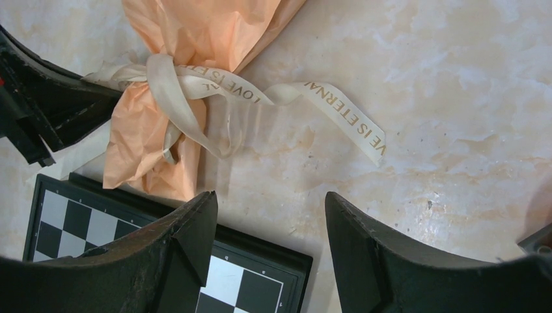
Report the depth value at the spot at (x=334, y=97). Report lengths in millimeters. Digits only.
257
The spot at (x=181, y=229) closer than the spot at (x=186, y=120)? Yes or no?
Yes.
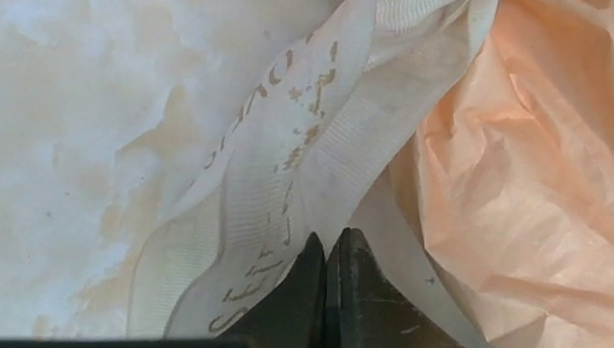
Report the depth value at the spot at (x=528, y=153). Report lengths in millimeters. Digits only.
141
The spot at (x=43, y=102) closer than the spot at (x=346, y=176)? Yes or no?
No.
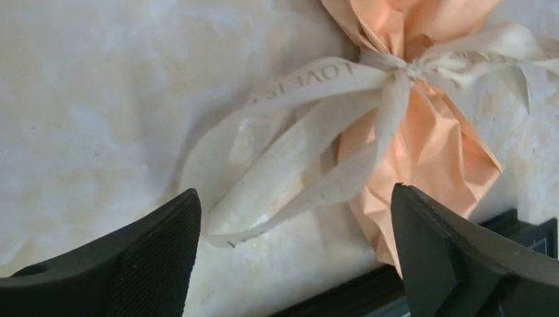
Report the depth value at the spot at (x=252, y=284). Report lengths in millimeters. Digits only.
248
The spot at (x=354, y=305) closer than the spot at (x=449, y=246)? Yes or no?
No.
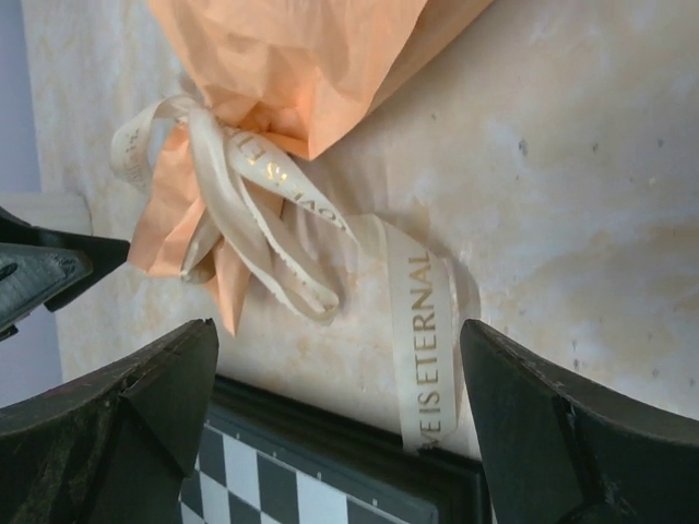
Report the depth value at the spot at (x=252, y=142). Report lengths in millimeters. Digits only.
225
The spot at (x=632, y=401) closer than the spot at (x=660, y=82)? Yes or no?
Yes.
